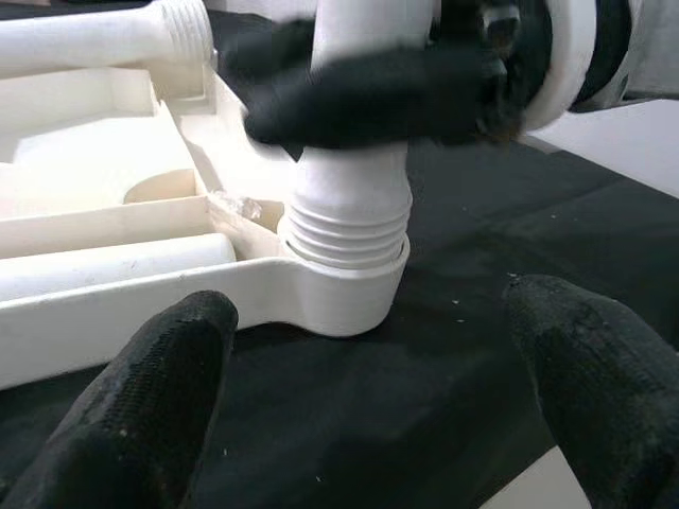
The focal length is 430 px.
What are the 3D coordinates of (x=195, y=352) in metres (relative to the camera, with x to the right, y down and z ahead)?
(-0.025, 0.018, 0.077)

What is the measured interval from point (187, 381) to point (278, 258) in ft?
0.37

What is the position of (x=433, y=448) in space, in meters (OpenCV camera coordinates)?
(0.040, 0.081, 0.181)

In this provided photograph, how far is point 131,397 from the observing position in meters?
0.06

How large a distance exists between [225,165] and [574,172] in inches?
13.16

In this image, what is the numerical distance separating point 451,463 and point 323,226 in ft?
0.38

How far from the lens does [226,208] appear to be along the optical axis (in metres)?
0.21

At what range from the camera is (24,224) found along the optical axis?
18.5 centimetres

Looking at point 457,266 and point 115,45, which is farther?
point 115,45

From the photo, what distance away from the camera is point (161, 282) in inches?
6.24

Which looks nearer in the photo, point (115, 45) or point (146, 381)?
point (146, 381)

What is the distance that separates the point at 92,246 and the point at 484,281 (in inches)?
8.22

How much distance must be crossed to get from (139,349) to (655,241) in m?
0.38

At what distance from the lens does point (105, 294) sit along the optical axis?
15.6 centimetres

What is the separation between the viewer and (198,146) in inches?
13.45

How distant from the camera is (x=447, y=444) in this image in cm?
18.4

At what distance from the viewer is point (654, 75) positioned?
0.15 m

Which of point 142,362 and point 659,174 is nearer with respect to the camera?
point 142,362

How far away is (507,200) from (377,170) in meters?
0.23

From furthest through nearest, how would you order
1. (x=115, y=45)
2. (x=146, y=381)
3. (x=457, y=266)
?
(x=115, y=45) > (x=457, y=266) > (x=146, y=381)

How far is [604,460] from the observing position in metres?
0.07

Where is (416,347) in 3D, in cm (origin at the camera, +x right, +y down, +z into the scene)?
(3.8, 4.5, 20.9)

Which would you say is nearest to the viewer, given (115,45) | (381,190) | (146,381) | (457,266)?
(146,381)
